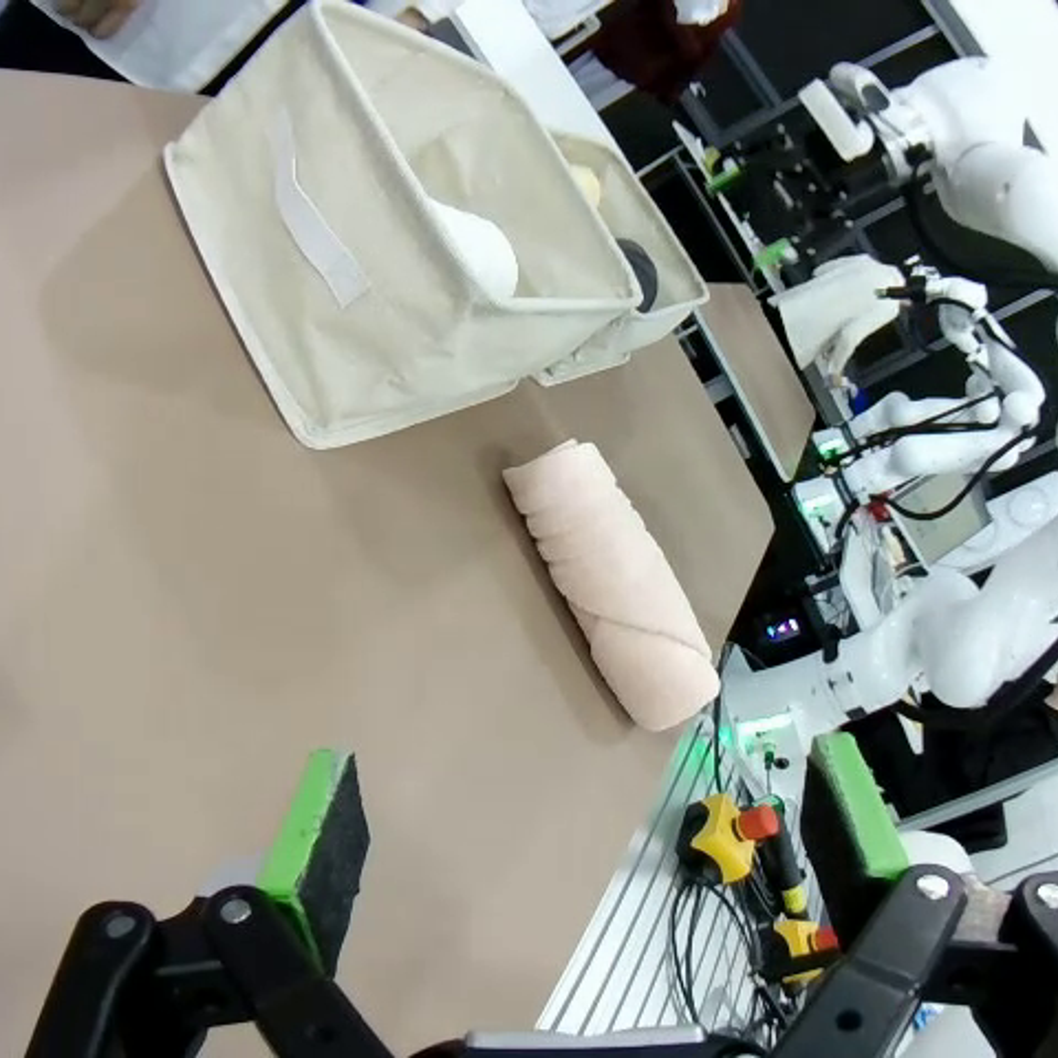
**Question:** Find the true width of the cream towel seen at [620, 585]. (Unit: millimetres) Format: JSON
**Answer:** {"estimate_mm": 73}

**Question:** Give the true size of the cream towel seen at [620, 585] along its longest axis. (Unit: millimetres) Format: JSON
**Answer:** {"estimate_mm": 208}

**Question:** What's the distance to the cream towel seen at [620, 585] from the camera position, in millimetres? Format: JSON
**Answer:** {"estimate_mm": 544}

